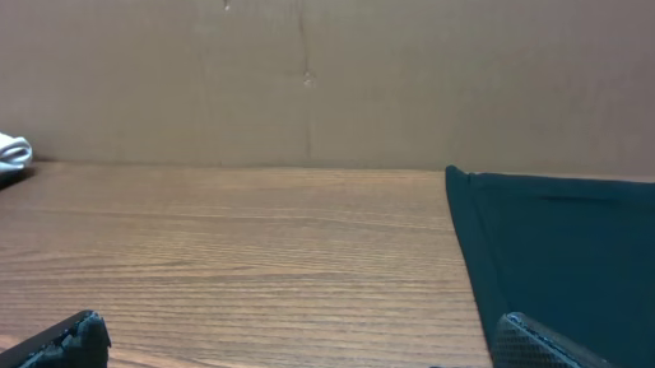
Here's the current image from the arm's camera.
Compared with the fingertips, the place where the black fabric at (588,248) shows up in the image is higher.
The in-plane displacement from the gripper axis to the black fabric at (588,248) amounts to 288 mm right and 160 mm down.
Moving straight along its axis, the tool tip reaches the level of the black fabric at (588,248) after 277 mm.
